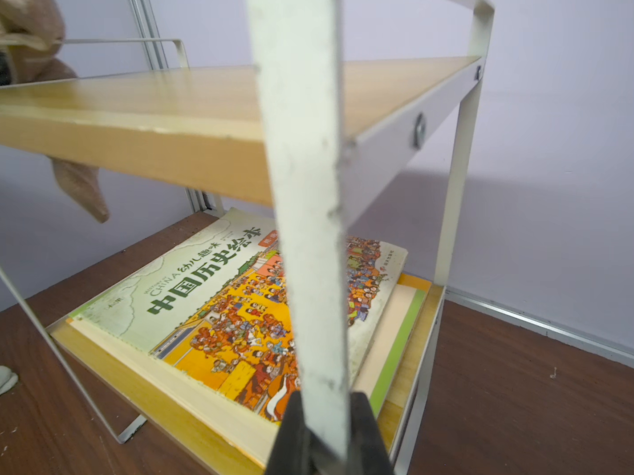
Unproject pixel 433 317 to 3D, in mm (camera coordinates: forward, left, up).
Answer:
(253, -96, -61)

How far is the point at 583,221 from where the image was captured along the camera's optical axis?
0.38m

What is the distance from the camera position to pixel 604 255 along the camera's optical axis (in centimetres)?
38.7

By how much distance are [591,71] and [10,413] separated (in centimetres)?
79.1

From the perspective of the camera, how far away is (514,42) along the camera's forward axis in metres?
0.34

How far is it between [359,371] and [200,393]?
10.6cm

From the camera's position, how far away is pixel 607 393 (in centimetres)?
37.7

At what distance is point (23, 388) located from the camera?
1.373 ft

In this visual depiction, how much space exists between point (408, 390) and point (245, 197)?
18.4 centimetres

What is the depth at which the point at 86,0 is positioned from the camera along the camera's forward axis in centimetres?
54.4

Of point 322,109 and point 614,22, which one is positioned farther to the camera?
point 614,22

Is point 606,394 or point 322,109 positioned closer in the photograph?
point 322,109

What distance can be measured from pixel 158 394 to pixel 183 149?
0.19 meters

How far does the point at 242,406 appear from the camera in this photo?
19.1 cm

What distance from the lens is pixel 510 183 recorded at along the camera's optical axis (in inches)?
16.07

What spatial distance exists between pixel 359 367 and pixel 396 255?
0.431ft

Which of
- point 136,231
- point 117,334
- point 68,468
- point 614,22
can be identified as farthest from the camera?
point 136,231

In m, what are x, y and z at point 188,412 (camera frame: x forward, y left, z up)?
(0.193, 0.082, -0.104)

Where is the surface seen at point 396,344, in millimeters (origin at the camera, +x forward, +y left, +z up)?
(225, -59, -73)

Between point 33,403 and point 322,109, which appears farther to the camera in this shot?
point 33,403

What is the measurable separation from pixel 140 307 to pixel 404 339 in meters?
0.22

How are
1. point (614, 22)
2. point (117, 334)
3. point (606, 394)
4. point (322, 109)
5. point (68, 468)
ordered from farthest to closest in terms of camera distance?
point (606, 394), point (68, 468), point (614, 22), point (117, 334), point (322, 109)

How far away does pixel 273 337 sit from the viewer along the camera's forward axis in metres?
0.24
